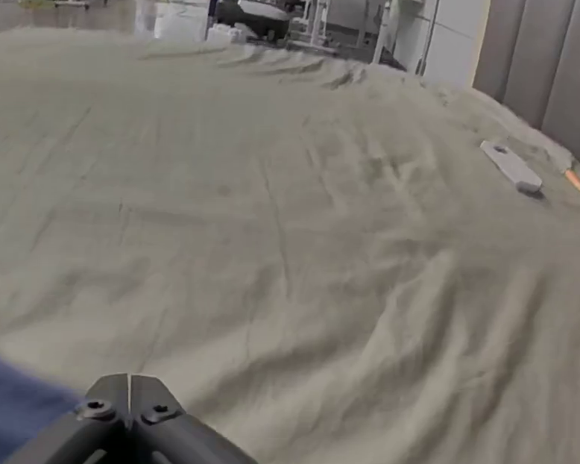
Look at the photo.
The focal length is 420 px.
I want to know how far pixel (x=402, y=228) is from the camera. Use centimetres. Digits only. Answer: 38.1
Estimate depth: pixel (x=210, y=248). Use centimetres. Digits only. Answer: 28.9
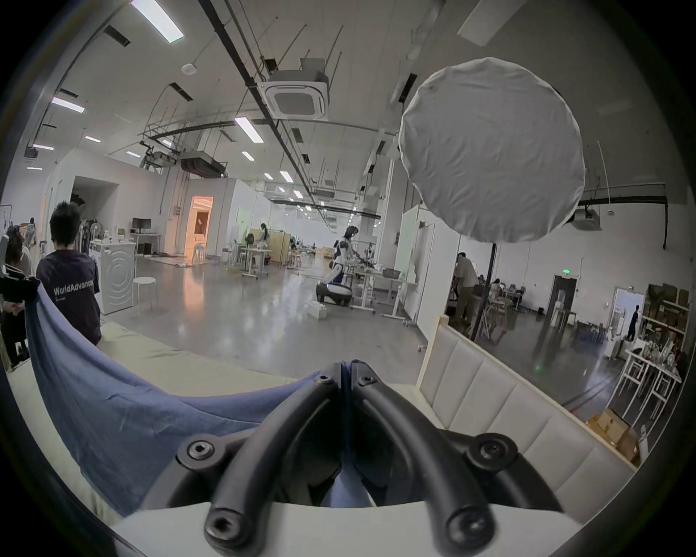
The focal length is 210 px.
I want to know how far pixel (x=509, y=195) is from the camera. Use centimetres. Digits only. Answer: 63.6
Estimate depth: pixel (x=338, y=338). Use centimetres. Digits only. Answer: 253.1
